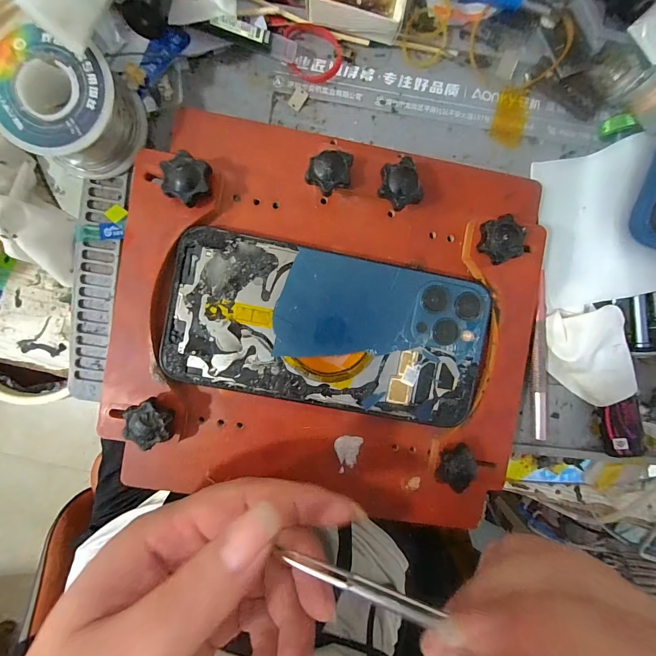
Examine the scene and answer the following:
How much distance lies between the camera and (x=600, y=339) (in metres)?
0.185

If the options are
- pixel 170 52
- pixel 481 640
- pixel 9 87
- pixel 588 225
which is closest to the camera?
pixel 481 640

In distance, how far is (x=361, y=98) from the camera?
18.5cm

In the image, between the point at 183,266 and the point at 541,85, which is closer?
the point at 183,266

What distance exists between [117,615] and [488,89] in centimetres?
28.8

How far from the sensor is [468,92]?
0.189m

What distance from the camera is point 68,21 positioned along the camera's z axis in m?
0.131

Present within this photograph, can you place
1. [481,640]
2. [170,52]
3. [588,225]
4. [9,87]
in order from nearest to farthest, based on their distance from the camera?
[481,640] < [9,87] < [170,52] < [588,225]

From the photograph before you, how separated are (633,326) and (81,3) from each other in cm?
30.7

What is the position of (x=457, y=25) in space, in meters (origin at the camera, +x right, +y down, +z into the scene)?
(0.070, -0.162, 0.182)

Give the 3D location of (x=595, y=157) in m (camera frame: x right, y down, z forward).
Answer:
(0.151, -0.096, 0.191)

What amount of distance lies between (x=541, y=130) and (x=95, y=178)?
0.808ft

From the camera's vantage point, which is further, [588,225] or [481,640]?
[588,225]

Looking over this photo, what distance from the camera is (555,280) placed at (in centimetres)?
19.6

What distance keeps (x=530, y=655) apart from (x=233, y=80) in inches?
10.45

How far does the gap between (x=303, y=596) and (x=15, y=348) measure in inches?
7.67

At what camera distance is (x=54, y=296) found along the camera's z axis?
7.34 inches

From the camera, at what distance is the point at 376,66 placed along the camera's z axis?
0.605 ft

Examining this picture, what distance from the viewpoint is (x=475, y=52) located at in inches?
7.25

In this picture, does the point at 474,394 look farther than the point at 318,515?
Yes

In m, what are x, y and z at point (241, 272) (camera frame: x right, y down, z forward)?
(-0.043, -0.028, 0.169)

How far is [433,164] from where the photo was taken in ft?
0.589

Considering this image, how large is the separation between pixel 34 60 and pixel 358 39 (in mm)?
151
